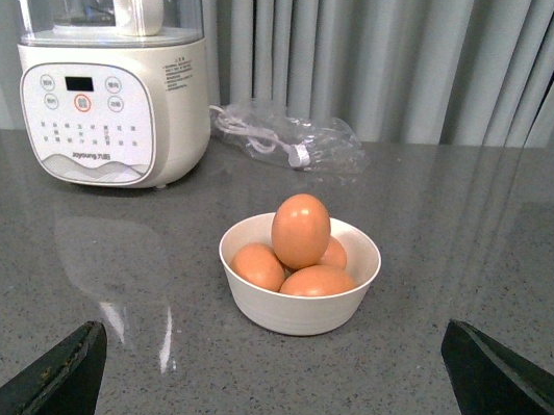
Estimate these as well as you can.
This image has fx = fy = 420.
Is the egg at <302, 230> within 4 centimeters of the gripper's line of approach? no
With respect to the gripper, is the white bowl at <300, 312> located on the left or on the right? Right.
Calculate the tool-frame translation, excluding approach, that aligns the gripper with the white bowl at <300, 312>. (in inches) Right 1.4 inches; down 4.3 inches.
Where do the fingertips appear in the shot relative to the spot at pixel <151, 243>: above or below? Below.
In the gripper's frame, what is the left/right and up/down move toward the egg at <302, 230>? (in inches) Right 1.5 inches; down 2.7 inches.
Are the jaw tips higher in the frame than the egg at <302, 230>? No.
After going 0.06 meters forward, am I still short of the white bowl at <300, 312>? yes
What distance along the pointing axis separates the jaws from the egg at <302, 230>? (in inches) Approx. 6.9 inches.
